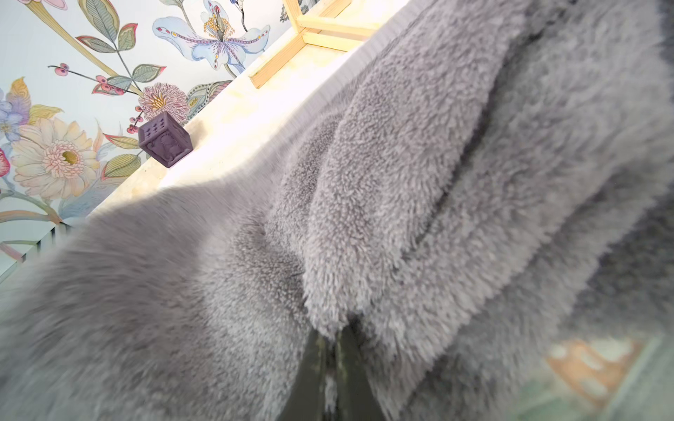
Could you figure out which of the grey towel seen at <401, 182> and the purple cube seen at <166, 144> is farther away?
The purple cube is more distant.
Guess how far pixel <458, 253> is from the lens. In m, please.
Around 0.072 meters.
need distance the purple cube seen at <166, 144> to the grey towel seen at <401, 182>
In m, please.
That's roughly 0.433 meters.
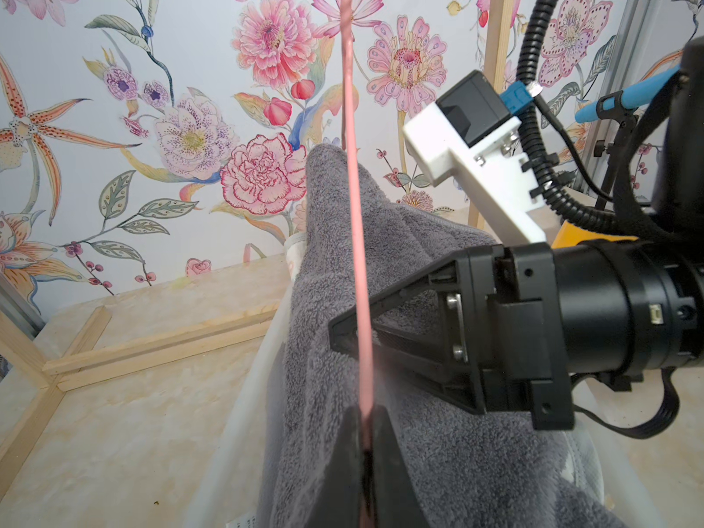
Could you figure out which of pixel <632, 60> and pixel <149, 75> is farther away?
Pixel <632, 60> is more distant.
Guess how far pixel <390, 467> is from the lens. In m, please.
Around 0.070 meters.
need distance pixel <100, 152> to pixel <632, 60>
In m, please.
That's roughly 0.989 meters.
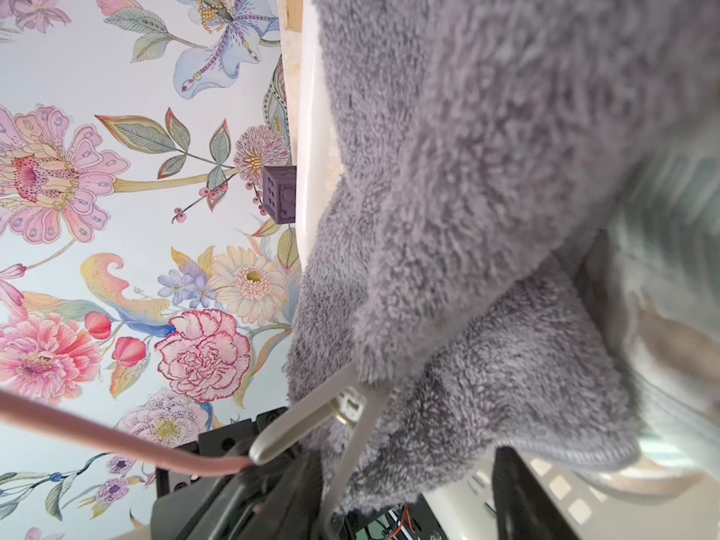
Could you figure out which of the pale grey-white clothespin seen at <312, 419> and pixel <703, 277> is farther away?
The pale grey-white clothespin seen at <312, 419> is more distant.
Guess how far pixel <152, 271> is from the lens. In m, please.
Around 0.567 meters.
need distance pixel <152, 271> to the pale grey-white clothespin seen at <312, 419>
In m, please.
That's roughly 0.537 meters.
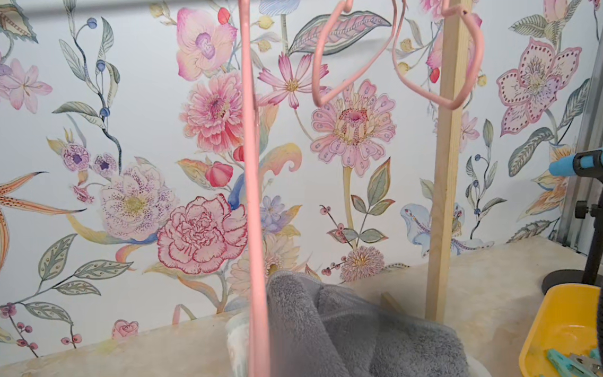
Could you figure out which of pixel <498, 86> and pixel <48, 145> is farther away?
Pixel <498, 86> is more distant.
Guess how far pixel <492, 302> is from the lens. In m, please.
Around 0.623 meters.
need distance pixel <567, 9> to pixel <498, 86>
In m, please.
That's roughly 0.156 meters.
